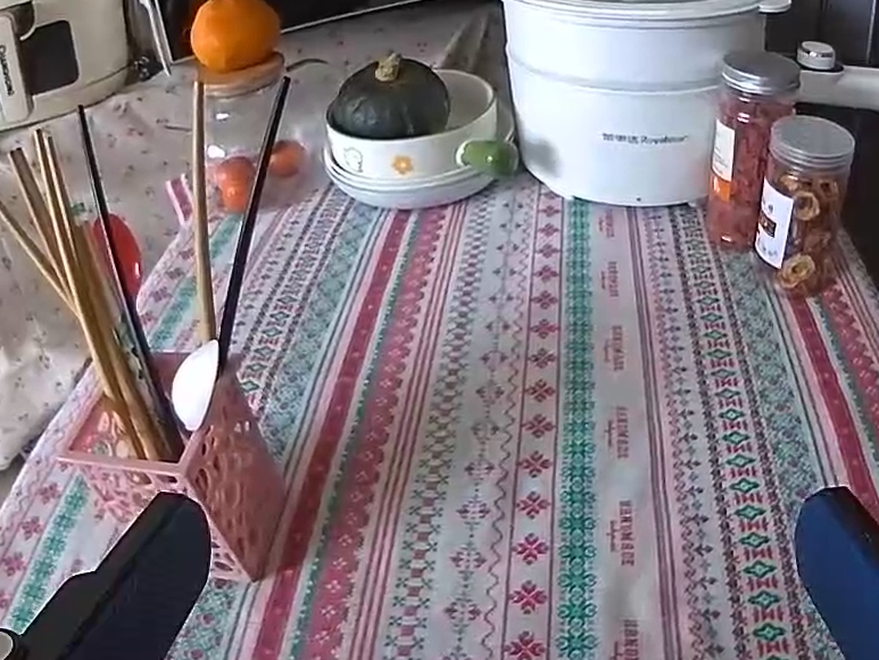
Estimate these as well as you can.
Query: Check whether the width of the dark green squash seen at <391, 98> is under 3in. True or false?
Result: false
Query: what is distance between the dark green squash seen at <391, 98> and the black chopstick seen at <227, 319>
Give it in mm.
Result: Approximately 305mm.
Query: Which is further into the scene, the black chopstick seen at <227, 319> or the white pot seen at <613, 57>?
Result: That would be the white pot.
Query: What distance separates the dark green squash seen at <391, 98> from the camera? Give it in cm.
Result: 55cm.
